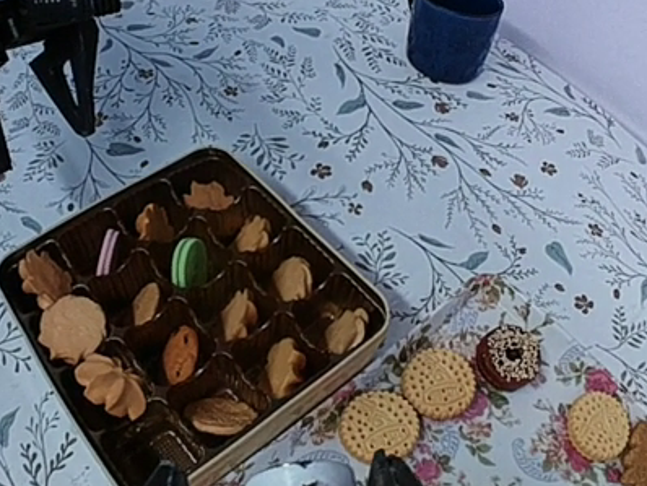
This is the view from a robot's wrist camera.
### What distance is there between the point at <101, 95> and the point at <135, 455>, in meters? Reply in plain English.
Going straight from the point at <101, 95> to the point at <135, 455> covers 0.350 m.

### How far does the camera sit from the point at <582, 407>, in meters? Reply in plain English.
The point at <582, 407> lies at roughly 0.329 m from the camera.

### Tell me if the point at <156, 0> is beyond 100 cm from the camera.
No.

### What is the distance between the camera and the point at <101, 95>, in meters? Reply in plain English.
Relative to the camera, the point at <101, 95> sits at a depth of 0.482 m.

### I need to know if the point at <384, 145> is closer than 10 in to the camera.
No.

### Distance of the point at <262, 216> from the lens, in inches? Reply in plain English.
The camera sees the point at <262, 216> at a depth of 14.4 in.

